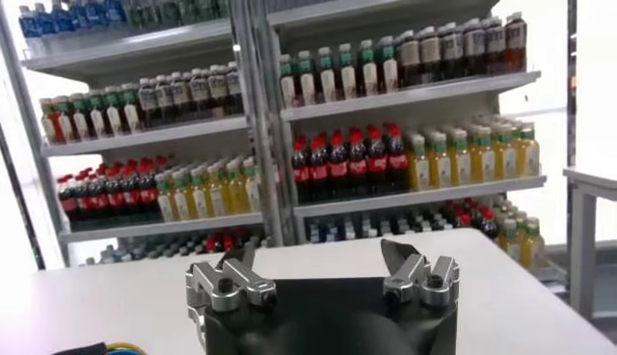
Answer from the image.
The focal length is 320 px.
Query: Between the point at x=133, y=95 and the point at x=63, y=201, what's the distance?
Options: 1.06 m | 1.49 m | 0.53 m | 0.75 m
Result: 0.53 m
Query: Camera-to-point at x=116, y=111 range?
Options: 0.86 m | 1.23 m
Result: 1.23 m
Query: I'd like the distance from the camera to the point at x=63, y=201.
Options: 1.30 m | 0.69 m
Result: 1.30 m
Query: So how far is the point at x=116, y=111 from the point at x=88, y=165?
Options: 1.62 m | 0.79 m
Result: 0.79 m
